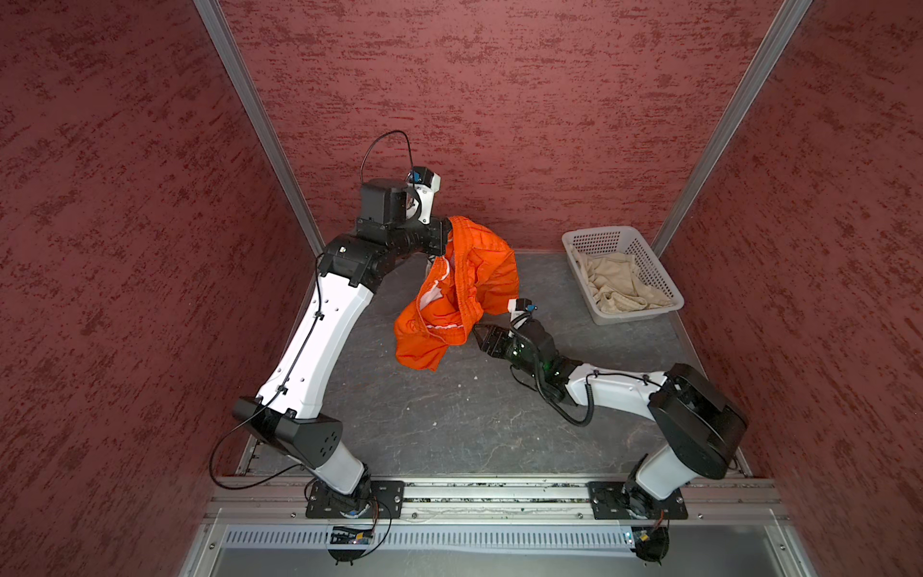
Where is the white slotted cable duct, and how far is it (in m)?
(318, 539), 0.711 m
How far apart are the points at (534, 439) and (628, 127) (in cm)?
83.7
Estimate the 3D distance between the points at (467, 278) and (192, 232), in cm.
56.7
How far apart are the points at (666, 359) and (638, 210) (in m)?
0.48
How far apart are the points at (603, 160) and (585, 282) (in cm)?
35.2
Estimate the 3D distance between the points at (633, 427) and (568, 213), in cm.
65.2
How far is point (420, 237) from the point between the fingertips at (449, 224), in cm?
12.7
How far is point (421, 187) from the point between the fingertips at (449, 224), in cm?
12.8
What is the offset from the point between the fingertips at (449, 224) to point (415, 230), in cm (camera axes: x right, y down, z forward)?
-4.9, 3.1, -12.0
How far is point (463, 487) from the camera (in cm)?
78.4
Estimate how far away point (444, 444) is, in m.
0.83
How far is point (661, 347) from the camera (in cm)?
100.8
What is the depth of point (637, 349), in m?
1.00
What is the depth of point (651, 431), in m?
0.86
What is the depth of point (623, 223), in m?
1.18
